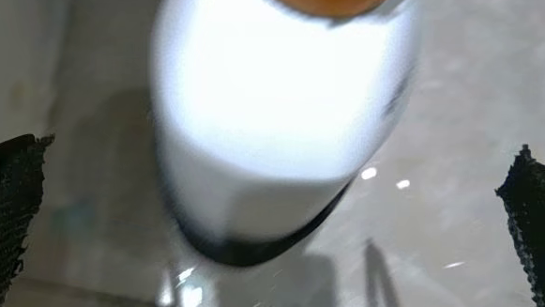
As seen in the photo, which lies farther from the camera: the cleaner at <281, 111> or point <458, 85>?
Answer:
point <458, 85>
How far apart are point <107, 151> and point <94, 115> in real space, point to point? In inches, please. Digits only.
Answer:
0.9
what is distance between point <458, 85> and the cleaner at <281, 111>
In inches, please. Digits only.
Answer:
11.9
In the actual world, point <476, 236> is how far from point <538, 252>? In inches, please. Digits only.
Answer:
10.4
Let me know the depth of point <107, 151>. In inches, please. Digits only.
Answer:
13.1
